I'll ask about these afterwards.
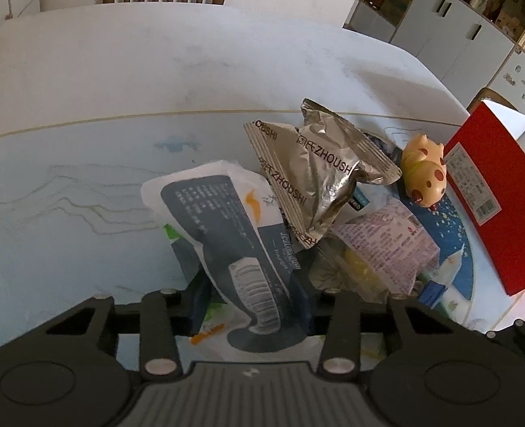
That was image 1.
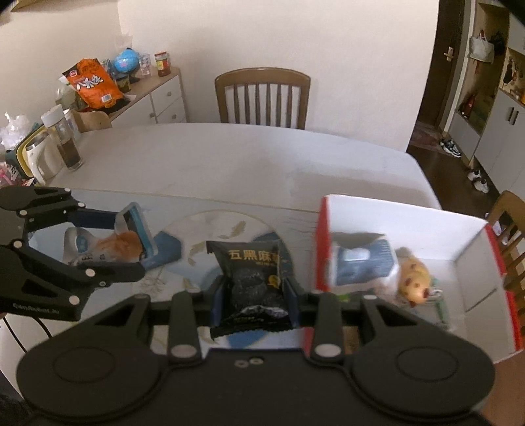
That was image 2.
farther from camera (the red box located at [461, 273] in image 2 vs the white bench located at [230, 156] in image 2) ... the white bench
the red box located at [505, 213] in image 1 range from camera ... 277 mm
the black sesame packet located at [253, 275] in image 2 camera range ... 125 mm
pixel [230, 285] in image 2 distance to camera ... 121 mm
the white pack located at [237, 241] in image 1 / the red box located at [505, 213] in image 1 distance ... 330 mm
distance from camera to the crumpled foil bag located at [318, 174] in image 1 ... 210 mm
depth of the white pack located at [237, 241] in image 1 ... 123 mm
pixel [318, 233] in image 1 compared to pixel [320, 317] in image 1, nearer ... pixel [320, 317] in image 1
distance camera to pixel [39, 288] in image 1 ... 157 mm
